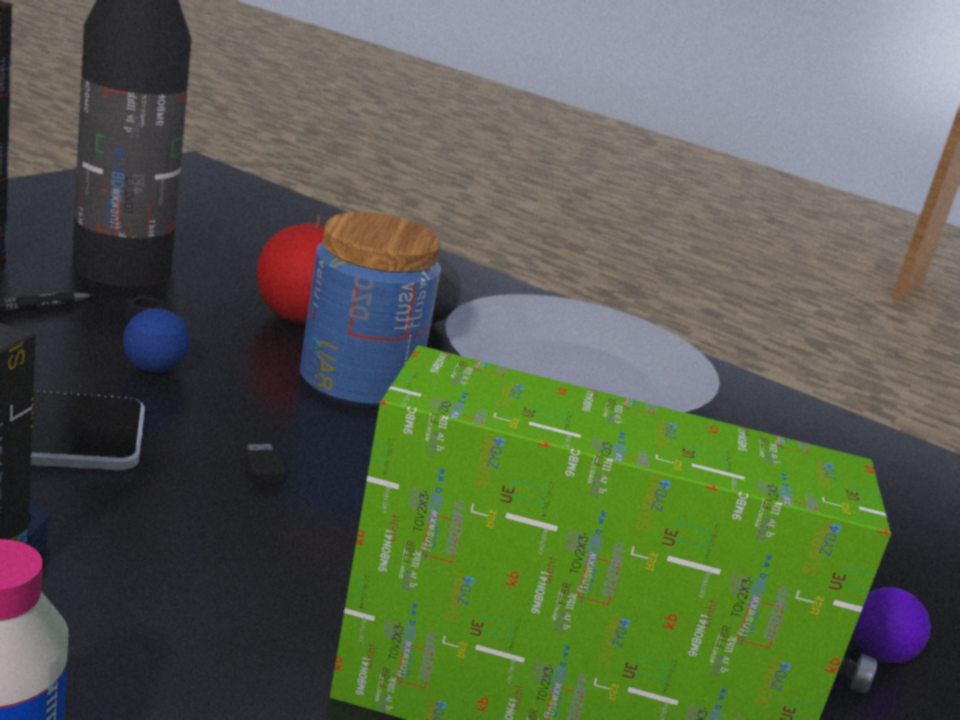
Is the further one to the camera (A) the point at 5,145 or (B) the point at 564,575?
(A) the point at 5,145

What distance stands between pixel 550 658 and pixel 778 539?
11.1cm

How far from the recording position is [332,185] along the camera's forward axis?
3.514 m

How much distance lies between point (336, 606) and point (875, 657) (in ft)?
0.946

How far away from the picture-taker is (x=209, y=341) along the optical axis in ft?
2.765

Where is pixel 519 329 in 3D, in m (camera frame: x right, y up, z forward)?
(0.032, 0.025, 0.951)

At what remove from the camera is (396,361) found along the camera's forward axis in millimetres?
782

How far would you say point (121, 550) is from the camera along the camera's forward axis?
0.600 metres

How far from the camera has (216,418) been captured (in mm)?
743

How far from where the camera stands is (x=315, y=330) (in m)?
0.783

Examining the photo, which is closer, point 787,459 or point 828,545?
point 828,545

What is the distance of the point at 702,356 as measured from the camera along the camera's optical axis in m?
0.928

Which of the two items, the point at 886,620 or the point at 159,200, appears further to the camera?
the point at 159,200

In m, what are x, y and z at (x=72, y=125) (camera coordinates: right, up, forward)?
(-1.238, 0.712, 3.574)

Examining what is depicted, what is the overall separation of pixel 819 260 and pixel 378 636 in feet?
11.387

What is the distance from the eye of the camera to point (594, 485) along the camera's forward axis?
465 mm

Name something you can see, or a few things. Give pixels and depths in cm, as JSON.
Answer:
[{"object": "ball", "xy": [156, 340], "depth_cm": 75.8}]

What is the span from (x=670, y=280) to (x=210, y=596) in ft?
9.239
